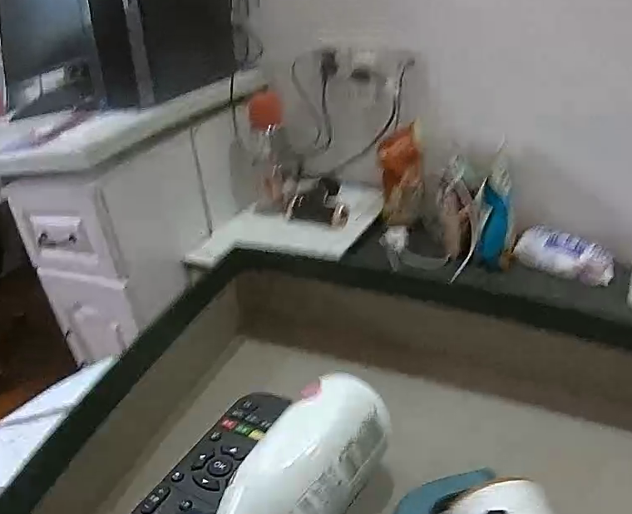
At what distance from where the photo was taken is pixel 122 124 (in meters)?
0.84

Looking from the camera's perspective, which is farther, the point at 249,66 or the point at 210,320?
the point at 249,66

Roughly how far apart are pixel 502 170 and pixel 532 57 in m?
0.24

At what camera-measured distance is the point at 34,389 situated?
1.33 metres

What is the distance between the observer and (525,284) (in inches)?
34.80

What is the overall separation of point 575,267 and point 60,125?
1063 mm

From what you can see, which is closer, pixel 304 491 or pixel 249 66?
pixel 304 491

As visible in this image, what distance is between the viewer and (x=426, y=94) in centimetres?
101.0

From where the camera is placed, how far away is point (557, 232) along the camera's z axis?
98.8cm

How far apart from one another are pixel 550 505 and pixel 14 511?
232 mm

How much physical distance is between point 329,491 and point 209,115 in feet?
3.11

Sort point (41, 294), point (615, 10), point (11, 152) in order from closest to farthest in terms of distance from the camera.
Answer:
1. point (615, 10)
2. point (11, 152)
3. point (41, 294)

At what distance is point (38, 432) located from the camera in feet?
0.85

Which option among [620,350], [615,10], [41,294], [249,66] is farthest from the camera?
[41,294]

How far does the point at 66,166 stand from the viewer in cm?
78.0

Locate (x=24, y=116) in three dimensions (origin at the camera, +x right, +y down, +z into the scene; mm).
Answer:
(-818, -452, 1270)

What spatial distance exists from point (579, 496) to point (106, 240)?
0.81 meters

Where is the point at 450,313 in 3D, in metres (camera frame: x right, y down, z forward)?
(0.070, 0.028, 0.261)

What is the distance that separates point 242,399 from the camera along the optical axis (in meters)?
0.25

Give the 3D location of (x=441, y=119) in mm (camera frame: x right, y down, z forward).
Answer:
(249, -294, 1017)

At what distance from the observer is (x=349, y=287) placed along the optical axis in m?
0.28

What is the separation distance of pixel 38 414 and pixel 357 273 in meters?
0.21

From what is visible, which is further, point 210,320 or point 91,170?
point 91,170
